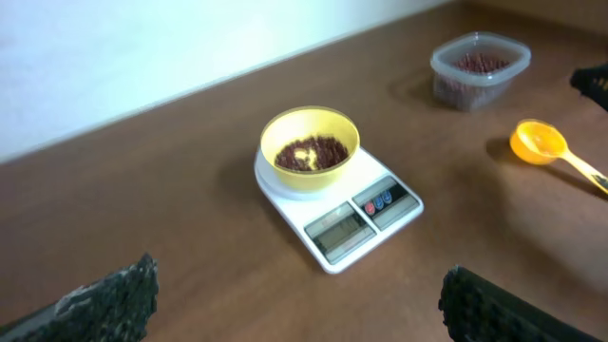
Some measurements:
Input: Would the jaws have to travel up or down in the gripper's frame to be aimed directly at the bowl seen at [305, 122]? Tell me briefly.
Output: Move the gripper down.
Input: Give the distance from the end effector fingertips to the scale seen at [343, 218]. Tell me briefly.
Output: Measured from the fingertips, the scale is 0.280 meters away.
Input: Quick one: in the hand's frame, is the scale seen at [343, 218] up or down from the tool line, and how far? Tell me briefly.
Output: It's 0.141 meters down.
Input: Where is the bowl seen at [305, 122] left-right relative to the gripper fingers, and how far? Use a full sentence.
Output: Compared with the fingertips, the bowl seen at [305, 122] sits off to the side by 0.001 meters right.
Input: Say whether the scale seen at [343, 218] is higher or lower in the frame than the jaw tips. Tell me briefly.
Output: The scale seen at [343, 218] is higher in the frame.
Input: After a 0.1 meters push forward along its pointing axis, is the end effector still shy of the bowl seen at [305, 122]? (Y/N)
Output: Y
